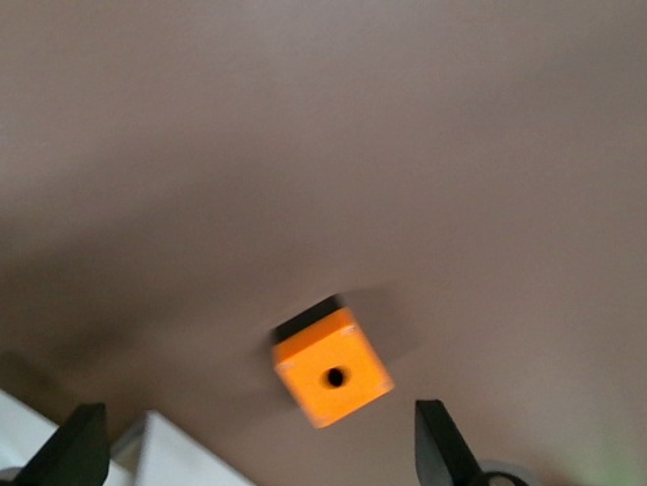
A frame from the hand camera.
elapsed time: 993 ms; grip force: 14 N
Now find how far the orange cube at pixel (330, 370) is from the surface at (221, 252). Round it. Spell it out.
Six inches
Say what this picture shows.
A small orange block with a dark round hole and a black end sits on a plain brownish surface, with dark gripper fingers visible near the bottom edge.
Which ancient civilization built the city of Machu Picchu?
The Inca civilization built Machu Picchu.
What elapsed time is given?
993 ms
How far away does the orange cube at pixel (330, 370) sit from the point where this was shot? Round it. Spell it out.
Eighteen inches
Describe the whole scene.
A plain brownish surface fills most of the view, with soft shadows across its left side. A small orange block with a black end and a round dark hole lies below the middle, tilted at an angle. Two dark gripper fingers reach in from the bottom, and there are white angular shapes in the lower left corner.
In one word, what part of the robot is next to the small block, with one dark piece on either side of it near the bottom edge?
Gripper
